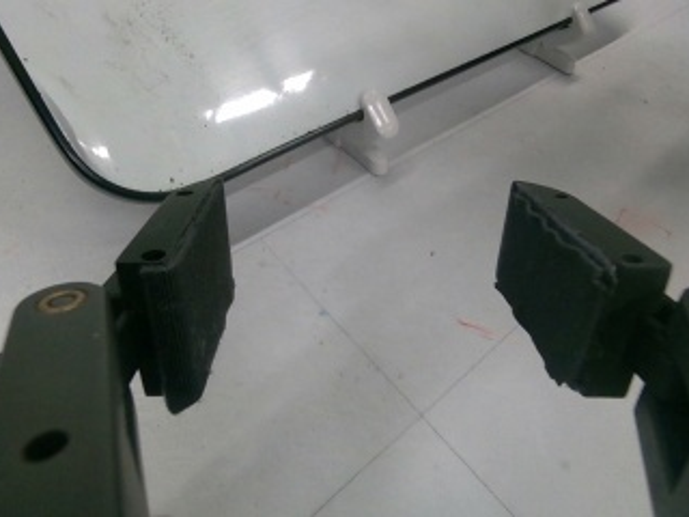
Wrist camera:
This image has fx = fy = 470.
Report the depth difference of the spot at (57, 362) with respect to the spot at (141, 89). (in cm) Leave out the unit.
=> -9.3
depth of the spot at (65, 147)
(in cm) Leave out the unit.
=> 14.3
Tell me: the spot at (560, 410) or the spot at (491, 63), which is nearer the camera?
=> spot at (560, 410)
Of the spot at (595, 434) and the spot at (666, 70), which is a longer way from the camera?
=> spot at (666, 70)
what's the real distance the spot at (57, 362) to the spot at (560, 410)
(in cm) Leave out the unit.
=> 15.4
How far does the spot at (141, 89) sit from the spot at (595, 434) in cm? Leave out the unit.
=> 19.0
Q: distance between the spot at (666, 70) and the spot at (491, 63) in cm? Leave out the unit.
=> 12.8
